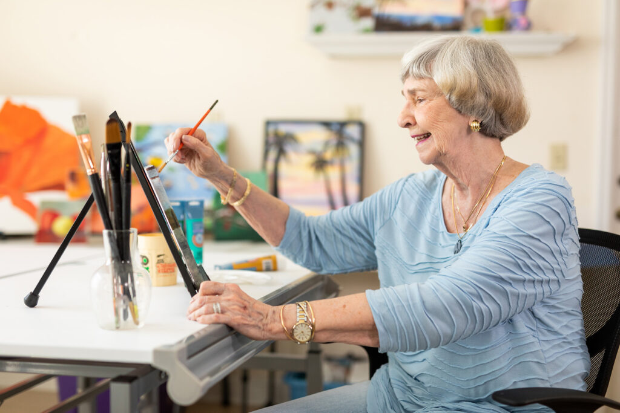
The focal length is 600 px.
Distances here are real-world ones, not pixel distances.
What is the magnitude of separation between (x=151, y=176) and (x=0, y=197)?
174 centimetres

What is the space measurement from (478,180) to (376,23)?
4.40 feet

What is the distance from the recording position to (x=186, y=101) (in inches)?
104

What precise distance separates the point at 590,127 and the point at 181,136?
1.81 meters

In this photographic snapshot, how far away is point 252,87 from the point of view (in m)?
2.59

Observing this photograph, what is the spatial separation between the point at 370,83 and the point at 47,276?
67.5 inches

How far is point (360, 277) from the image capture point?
241 centimetres

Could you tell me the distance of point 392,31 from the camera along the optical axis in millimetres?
2402

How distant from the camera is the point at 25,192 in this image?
2.53m

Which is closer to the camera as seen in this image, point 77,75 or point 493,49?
point 493,49

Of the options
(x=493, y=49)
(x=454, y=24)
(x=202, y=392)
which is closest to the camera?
(x=202, y=392)

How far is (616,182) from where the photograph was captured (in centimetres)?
238

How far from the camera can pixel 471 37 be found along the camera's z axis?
125 centimetres

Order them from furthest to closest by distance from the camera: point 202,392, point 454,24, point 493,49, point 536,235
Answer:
point 454,24, point 493,49, point 536,235, point 202,392

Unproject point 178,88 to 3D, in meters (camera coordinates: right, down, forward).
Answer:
(-0.58, -0.52, 2.64)

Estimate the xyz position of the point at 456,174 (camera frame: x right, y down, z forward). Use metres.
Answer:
(0.31, -0.07, 1.28)

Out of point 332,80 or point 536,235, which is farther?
point 332,80

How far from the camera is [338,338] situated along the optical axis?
0.98 metres

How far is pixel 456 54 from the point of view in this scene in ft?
3.95

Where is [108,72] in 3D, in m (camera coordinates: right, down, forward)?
(-0.91, -0.61, 2.70)

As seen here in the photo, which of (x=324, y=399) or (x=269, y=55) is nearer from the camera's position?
(x=324, y=399)

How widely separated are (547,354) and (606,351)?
6.5 inches

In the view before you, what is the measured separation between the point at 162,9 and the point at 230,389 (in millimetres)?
1712
